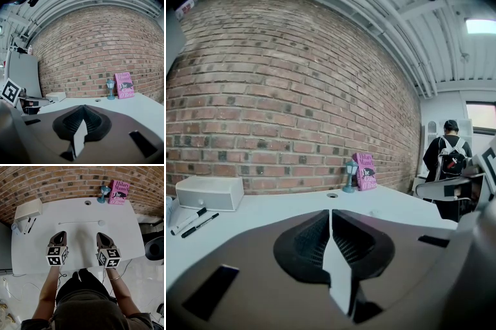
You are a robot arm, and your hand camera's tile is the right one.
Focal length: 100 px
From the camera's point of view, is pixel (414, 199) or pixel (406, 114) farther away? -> Pixel (406, 114).
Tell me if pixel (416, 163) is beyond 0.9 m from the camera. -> Yes.
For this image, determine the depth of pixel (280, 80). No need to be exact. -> 0.33 m.
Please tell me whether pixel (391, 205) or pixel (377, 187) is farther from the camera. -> Pixel (377, 187).
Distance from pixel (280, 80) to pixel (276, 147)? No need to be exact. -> 0.32 m.
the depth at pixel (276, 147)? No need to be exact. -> 0.39 m.
